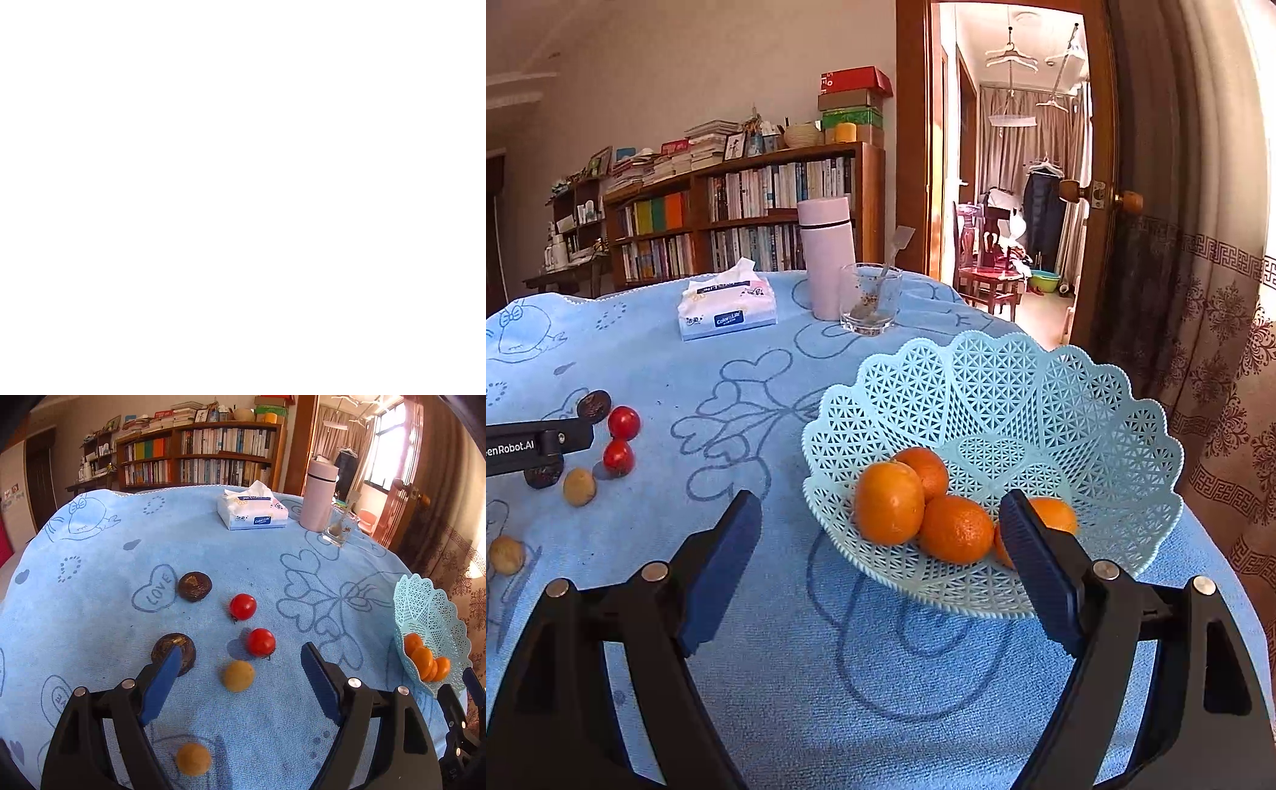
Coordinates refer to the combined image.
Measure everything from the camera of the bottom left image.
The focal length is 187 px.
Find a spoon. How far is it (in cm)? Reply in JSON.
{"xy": [336, 531], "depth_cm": 34.8}
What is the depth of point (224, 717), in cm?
13.0
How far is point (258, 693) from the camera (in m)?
0.148
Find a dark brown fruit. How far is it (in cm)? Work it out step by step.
Location: (194, 587)
Opposite edges: (182, 597), (206, 574)
Span in the image = sqrt((206 - 182)**2 + (597 - 574)**2) = 33 px
Real span ~ 3.8 cm
Distance = focal length * real span / span in the image = 187 * 3.8 / 33 = 21.5 cm
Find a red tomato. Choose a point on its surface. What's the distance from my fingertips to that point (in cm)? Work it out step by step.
Where the fingertips would meet: at (240, 644), depth ~ 13.1 cm
Red tomato: at (261, 642), depth ~ 16.3 cm
Ahead = object depth - fingertip depth = 16.3 - 13.1 = 3.2 cm
Right of the fingertips ~ 1.9 cm
Down from the fingertips ~ 0.7 cm
Distance = sqrt(ahead**2 + right**2 + down**2) = sqrt(3.2**2 + 1.9**2 + 0.7**2) = 3.8 cm
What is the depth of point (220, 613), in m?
0.203
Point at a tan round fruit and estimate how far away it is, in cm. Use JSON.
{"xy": [238, 675], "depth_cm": 14.0}
